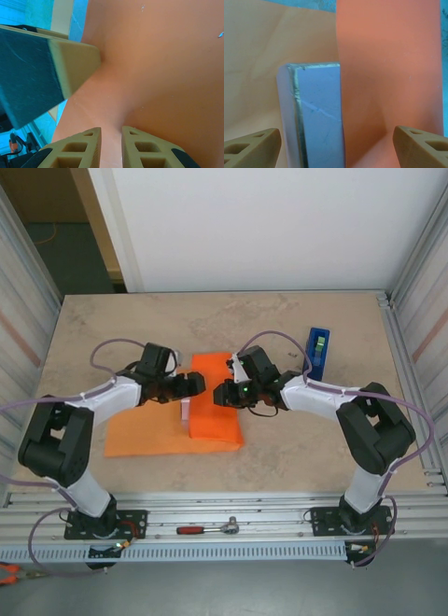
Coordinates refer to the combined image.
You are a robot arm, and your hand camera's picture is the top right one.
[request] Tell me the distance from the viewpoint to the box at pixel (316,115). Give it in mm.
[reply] 71
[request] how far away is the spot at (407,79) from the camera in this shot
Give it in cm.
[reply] 11.5
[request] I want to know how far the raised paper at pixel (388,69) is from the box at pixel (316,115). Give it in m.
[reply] 0.071
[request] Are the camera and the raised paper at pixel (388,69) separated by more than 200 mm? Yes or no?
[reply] no
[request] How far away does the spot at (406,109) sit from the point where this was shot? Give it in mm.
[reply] 115
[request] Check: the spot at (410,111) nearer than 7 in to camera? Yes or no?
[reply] yes
